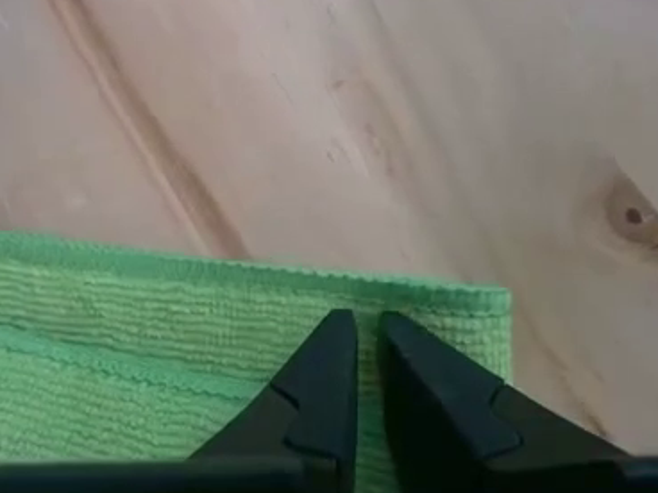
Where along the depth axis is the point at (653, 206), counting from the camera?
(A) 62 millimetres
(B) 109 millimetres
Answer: B
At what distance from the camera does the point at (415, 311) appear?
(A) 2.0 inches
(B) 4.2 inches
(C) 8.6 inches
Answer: B
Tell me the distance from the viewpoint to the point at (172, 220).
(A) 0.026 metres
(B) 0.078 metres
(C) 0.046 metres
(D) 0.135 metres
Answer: D
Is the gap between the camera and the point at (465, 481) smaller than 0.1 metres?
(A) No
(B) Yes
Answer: B
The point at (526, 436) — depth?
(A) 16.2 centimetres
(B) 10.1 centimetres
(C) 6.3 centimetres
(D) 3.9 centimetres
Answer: C
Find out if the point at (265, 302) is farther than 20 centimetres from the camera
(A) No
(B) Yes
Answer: A
